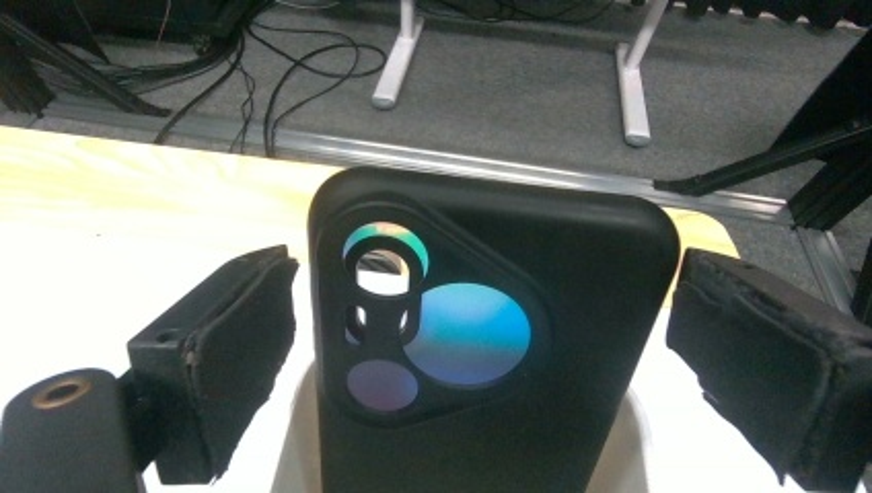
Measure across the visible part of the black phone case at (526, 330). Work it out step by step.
True size ≈ 6.4 cm
Edge pixels: (315, 330), (650, 330)
Size in the image = 650 - 315 = 335 px
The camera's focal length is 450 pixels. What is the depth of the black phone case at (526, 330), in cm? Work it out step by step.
Distance = focal length * true size / size in the image = 450 * 6.4 / 335 = 8.6 cm
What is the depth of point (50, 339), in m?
0.22
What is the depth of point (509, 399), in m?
0.09
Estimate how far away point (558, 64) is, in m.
1.51
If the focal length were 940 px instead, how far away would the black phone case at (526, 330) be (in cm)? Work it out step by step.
Distance = focal length * true size / size in the image = 940 * 6.4 / 335 = 18.0 cm
